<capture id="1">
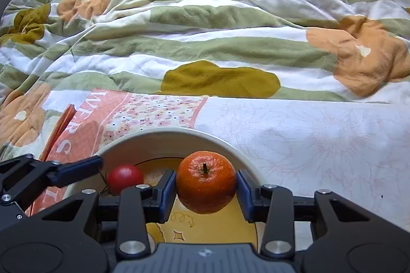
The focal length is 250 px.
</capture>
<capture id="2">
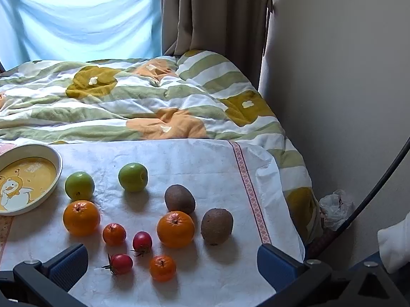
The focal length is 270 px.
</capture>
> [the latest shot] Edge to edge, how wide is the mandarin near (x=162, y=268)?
A gripper closing on the mandarin near (x=162, y=268) needs an opening of about 3.8 cm.
